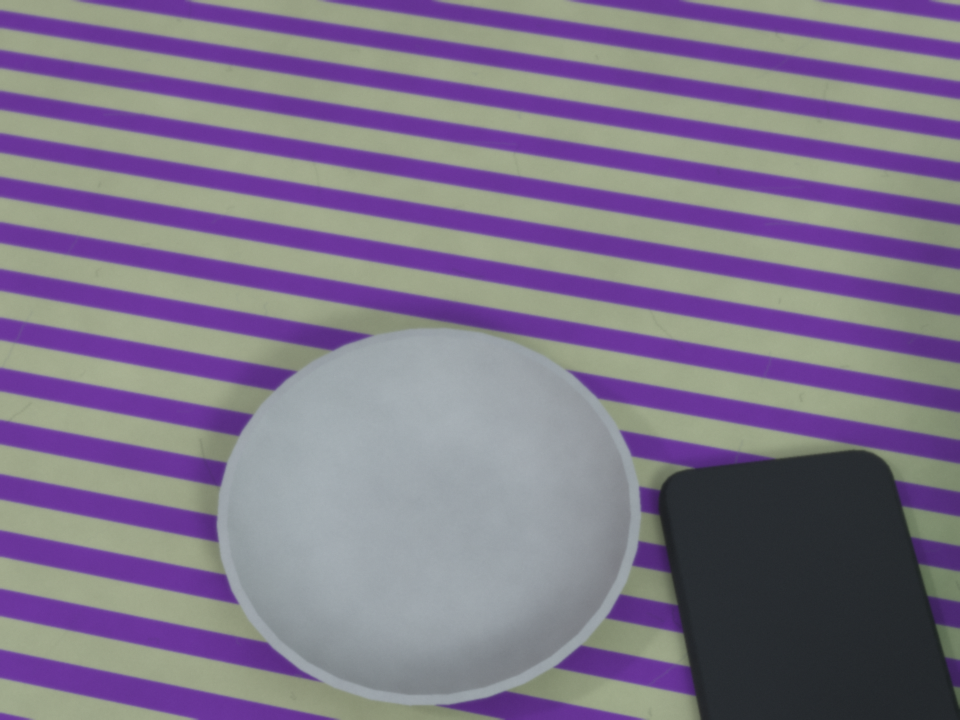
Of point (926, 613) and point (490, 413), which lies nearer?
point (926, 613)

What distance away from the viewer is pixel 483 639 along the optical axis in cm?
53.1

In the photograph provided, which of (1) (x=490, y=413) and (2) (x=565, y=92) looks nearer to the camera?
(1) (x=490, y=413)

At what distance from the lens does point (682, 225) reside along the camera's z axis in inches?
24.35

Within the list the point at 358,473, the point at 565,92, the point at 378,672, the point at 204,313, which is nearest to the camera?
the point at 378,672

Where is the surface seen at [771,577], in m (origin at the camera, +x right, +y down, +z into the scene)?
(0.088, 0.066, 0.537)

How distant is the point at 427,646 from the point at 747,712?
3.77 inches

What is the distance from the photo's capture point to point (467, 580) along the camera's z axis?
0.543 metres

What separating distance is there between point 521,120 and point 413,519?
0.549 feet

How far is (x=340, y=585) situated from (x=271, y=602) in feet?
0.084

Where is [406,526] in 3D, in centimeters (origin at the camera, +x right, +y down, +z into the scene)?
(-2.3, 5.2, 55.3)

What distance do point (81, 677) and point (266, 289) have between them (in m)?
0.148

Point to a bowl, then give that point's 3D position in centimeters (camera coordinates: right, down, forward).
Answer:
(428, 516), at (-1.6, 4.9, 55.5)

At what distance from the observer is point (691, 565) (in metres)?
0.540

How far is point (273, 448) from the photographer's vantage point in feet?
1.817

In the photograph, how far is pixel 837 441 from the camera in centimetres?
57.2

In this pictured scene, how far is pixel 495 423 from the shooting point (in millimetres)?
568

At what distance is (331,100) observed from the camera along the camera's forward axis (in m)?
0.651
